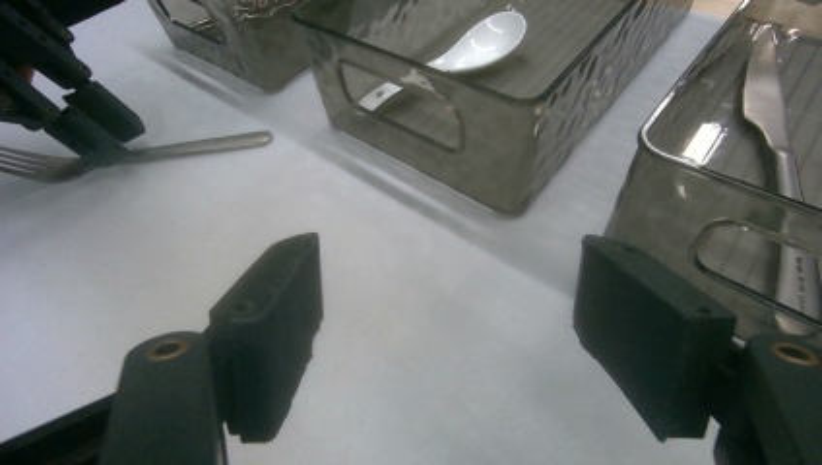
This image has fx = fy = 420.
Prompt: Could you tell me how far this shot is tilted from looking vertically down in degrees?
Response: 36

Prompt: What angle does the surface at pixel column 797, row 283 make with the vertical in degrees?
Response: 84

